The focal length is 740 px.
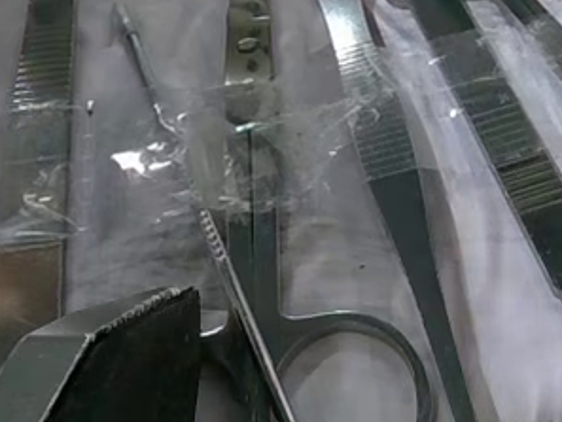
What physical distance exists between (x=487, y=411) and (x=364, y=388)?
0.054ft

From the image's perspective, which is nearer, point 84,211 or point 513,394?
point 513,394

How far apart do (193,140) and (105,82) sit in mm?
24

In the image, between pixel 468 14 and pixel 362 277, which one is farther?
pixel 468 14

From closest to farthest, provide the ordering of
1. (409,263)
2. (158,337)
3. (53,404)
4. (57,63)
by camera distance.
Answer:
(53,404)
(158,337)
(409,263)
(57,63)

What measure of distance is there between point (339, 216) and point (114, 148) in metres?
0.040

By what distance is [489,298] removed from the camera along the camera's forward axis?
103 millimetres

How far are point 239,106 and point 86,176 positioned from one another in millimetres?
28

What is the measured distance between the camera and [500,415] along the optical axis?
0.092 m

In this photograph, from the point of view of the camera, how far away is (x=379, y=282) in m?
0.108

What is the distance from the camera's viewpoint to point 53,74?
14.0 centimetres

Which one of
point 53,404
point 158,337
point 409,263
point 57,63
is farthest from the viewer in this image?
point 57,63

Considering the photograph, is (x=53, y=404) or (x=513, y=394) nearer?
(x=53, y=404)

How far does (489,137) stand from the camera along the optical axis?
120 mm

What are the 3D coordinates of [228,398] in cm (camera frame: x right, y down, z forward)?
(-0.7, 2.5, 9.8)

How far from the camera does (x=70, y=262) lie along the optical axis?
11.4 cm

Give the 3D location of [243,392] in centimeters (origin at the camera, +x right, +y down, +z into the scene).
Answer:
(-0.5, 2.4, 9.8)

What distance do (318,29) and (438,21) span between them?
0.90 inches

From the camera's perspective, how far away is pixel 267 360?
0.100 meters

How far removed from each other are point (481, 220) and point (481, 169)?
0.40 inches

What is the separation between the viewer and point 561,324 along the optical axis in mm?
99

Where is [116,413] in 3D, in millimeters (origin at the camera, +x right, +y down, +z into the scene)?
(-16, 20, 73)

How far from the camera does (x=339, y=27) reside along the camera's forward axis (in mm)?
144
